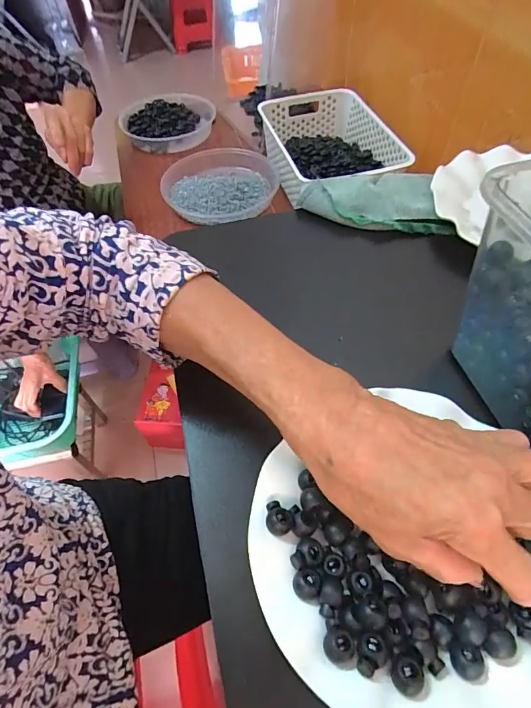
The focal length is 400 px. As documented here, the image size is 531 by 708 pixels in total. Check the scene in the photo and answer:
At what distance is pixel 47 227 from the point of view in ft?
0.83

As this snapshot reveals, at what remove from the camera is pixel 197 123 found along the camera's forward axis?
1.10m

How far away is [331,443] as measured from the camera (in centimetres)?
19.4

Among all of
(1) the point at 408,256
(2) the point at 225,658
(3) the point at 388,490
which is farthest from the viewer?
(1) the point at 408,256

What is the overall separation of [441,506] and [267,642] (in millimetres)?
141

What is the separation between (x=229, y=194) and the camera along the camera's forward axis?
0.82 metres

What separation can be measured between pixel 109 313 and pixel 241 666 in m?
0.23

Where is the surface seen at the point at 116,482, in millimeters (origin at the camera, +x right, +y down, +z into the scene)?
(-174, 150, 472)

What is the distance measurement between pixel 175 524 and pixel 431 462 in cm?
38.5

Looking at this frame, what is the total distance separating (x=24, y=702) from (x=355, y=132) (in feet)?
3.26

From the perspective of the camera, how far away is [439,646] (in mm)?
211

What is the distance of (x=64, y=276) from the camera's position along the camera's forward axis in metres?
0.25

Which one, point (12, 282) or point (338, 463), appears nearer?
point (338, 463)

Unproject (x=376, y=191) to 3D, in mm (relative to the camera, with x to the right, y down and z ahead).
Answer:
(117, -171, 426)

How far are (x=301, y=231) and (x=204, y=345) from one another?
0.890ft

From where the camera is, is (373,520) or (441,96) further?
(441,96)

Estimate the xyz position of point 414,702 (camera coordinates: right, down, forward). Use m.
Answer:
(0.073, 0.170, 0.197)

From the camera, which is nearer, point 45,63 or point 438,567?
point 438,567

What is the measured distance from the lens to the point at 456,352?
32.9 cm

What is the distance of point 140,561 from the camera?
46.8 cm

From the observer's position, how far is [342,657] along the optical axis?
0.20 meters

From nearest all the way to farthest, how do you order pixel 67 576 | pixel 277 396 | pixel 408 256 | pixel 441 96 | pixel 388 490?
pixel 388 490 → pixel 277 396 → pixel 67 576 → pixel 408 256 → pixel 441 96

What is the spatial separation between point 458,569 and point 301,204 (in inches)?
14.98
